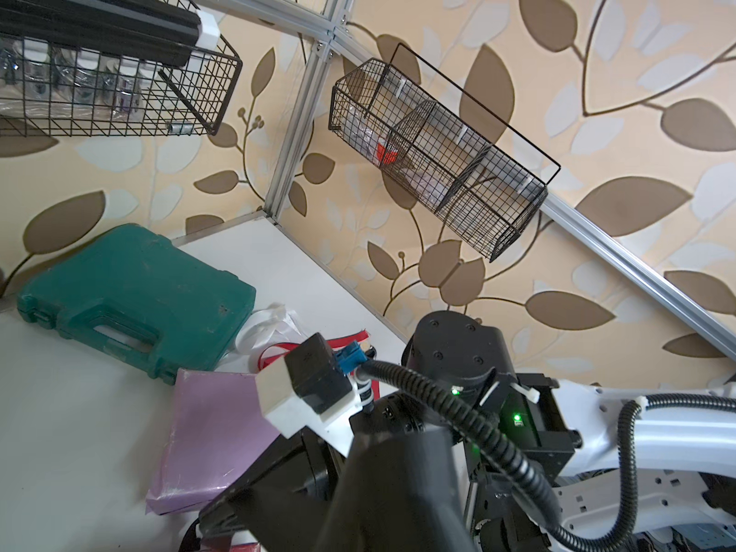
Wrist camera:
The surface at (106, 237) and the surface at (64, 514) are 345 millimeters apart.
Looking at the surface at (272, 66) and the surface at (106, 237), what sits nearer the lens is the surface at (106, 237).
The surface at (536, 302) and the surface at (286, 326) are 512 millimeters apart.
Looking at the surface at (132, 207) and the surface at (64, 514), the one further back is the surface at (132, 207).
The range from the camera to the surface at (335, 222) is 803 millimeters.
